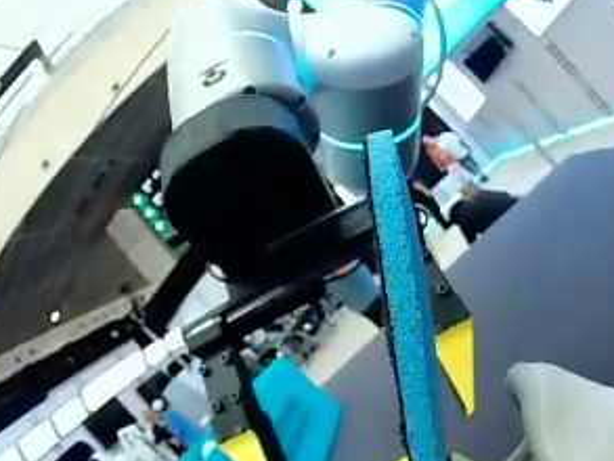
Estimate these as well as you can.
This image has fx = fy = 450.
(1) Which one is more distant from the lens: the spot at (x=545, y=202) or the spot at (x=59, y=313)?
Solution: The spot at (x=59, y=313).
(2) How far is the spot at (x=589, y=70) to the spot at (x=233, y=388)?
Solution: 14.9 ft.
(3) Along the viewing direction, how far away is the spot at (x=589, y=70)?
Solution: 11.4 ft.
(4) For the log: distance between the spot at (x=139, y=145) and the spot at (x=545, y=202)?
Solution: 21.8 ft.
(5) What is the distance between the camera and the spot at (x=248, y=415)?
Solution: 0.6 ft.
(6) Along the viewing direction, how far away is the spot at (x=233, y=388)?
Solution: 0.6 ft.
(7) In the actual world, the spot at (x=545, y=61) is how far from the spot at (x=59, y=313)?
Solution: 26.1 ft.
